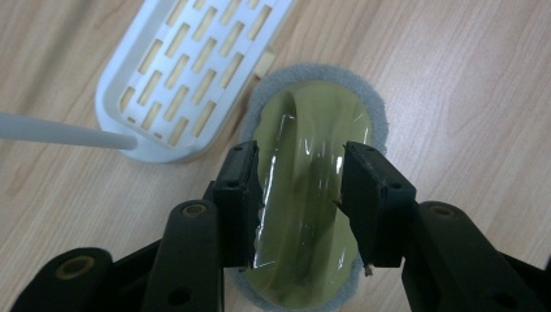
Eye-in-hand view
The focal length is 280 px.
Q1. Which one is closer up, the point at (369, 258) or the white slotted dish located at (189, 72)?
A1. point at (369, 258)

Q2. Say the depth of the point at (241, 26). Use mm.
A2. 161

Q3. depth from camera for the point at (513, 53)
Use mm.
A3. 171

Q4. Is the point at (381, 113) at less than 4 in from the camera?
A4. nope

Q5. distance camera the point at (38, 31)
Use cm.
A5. 17.6

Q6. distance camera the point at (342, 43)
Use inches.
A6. 6.8

